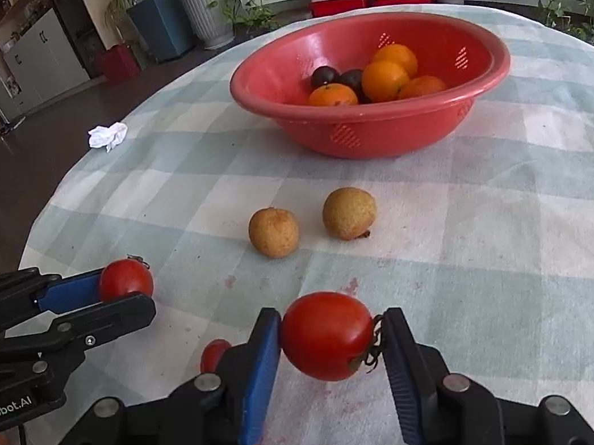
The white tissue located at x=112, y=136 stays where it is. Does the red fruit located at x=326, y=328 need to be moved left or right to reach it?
left
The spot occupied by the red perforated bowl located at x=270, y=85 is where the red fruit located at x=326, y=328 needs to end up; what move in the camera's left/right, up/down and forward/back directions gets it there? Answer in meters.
0.045 m left; 0.144 m up; 0.142 m forward
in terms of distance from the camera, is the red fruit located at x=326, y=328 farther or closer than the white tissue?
closer
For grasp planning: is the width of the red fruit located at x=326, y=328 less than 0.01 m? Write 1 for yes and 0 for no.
0
